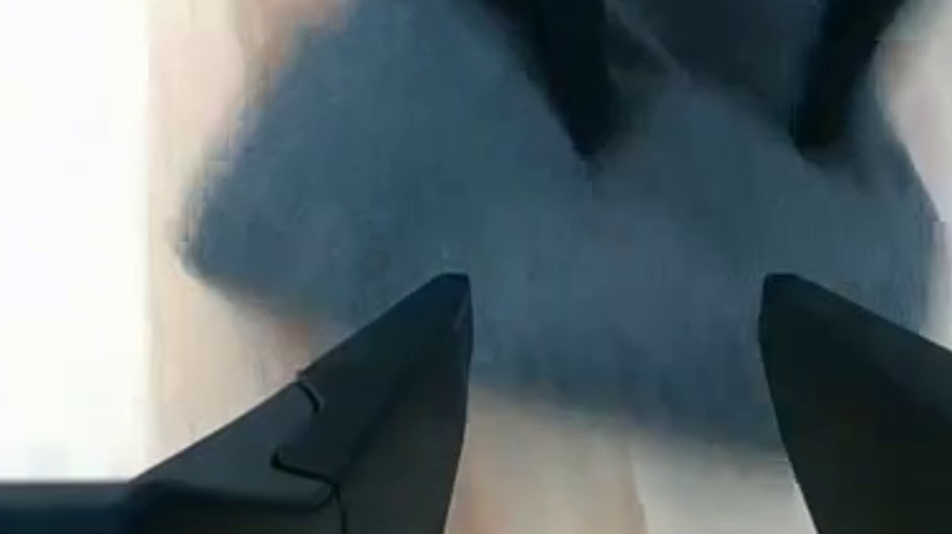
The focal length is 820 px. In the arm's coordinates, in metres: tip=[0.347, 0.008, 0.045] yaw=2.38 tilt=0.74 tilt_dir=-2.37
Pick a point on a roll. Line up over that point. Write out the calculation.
Roll: pixel (578, 225)
Spot straight below the gripper: (598, 370)
Offset right in the picture ≈ -0.004 m
Offset up in the picture ≈ 0.028 m
Picture right, in the arm's axes = (cos(yaw), sin(yaw)) = (cos(2.38), sin(2.38)) = (-0.724, 0.690)
Picture up, in the arm's axes = (-sin(yaw), cos(yaw)) = (-0.690, -0.724)
Move = offset right × picture right + offset up × picture up = -0.004 × (-0.724, 0.690) + 0.028 × (-0.690, -0.724) = (-0.016, -0.023) m
New position = tip + move = (0.347, 0.008) + (-0.016, -0.023) = (0.331, -0.015) m
Distance to move = √((-0.016)² + (-0.023)²) = 0.028 m
Already lined up (within 0.02 m)? 0.028 ≥ 0.02, so no
